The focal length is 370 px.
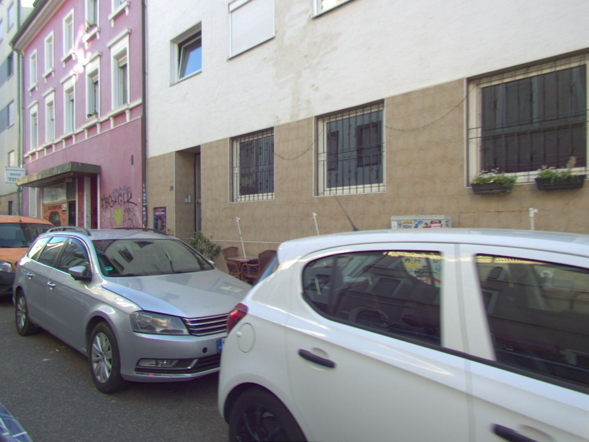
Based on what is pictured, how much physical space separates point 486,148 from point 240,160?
5.06 meters

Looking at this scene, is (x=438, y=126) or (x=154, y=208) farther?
(x=154, y=208)

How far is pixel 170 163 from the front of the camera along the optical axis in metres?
9.86

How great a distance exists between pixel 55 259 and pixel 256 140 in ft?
17.1

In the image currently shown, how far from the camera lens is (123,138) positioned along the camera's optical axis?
37.7 feet

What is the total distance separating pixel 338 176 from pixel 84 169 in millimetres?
9719

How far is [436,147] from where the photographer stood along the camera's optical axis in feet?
17.7

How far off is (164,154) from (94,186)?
5.55m

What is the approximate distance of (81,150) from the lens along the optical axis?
13.8 meters

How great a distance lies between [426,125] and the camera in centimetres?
547

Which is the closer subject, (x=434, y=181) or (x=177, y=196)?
(x=434, y=181)

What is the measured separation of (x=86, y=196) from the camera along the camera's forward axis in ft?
44.5

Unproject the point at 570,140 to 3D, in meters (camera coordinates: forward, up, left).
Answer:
(10.07, 2.09, -7.34)

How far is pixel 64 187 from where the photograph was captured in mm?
15125

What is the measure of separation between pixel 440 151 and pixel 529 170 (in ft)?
3.59

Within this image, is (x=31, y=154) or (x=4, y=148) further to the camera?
(x=4, y=148)

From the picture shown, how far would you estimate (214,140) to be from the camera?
28.6 ft

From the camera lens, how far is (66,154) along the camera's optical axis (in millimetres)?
14862

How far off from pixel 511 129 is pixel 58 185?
55.4ft

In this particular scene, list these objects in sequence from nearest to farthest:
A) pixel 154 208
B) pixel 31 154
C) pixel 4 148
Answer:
pixel 154 208 < pixel 31 154 < pixel 4 148

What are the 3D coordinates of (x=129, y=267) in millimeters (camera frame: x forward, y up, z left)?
(5846, -740, 2670)

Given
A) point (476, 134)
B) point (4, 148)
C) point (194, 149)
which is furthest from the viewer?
point (4, 148)

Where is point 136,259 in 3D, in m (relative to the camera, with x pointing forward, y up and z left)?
(4.99, -0.51, 2.18)
